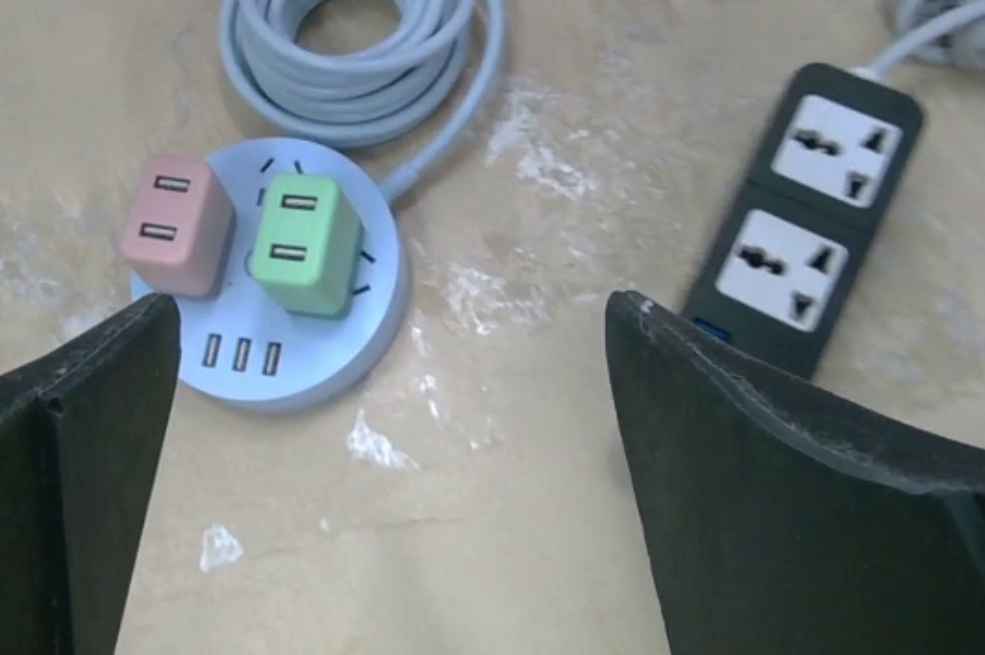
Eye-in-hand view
Would moving the pink plug at (x=174, y=239) left or right bring it to the horizontal centre of the image?
Answer: Right.
which is closer to the gripper fingertips, the black power strip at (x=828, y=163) or the green plug at (x=311, y=228)?
Answer: The green plug.
